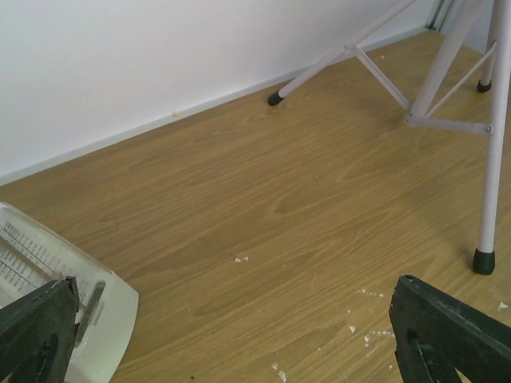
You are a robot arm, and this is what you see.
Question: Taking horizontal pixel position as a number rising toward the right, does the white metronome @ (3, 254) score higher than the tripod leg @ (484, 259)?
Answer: no

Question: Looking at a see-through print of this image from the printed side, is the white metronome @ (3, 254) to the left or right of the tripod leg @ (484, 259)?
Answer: left

